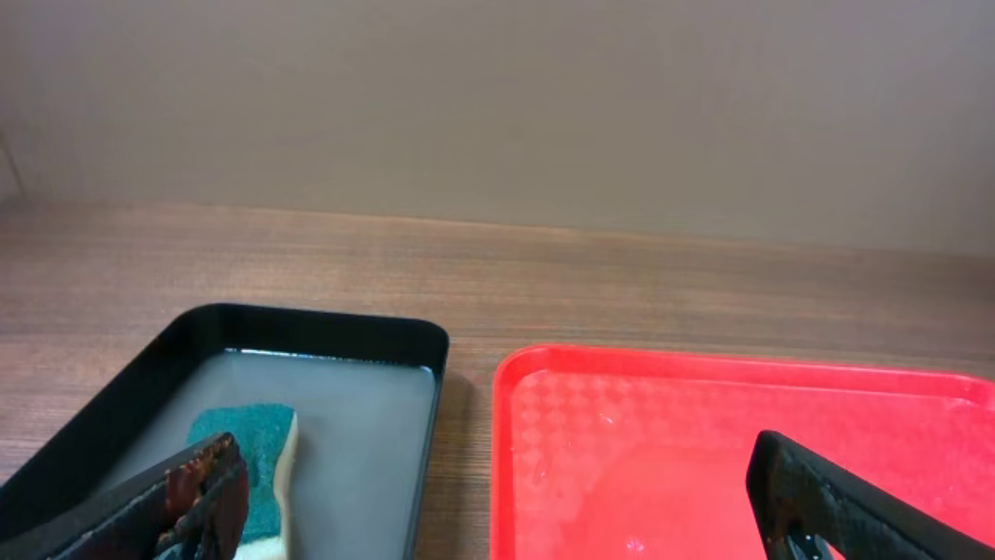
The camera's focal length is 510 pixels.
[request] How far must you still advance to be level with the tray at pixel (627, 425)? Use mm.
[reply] Roughly 192 mm ahead of the tips.
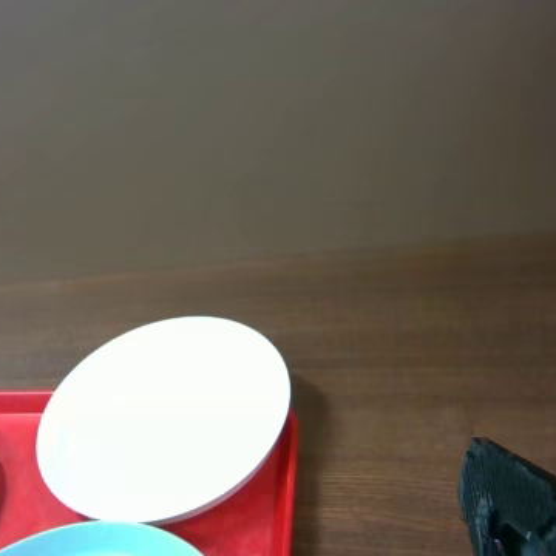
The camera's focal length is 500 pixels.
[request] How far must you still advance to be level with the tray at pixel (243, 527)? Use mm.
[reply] Roughly 131 mm ahead of the tips.
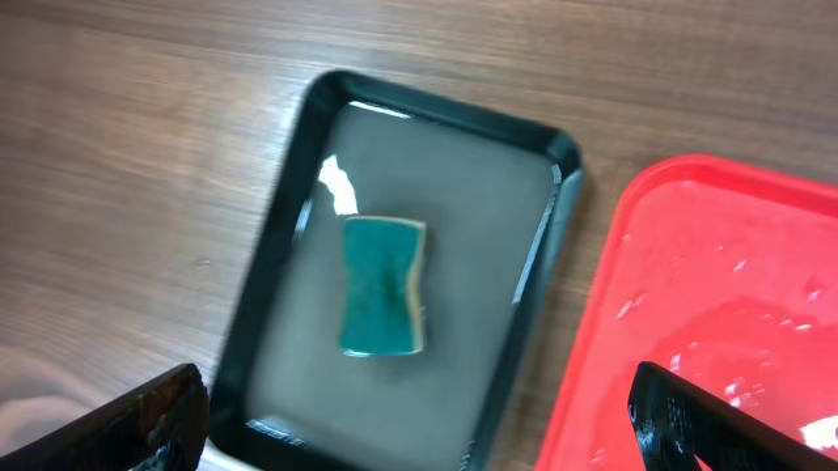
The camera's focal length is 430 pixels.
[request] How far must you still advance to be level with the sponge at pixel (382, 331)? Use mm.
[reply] Roughly 150 mm ahead of the tips.
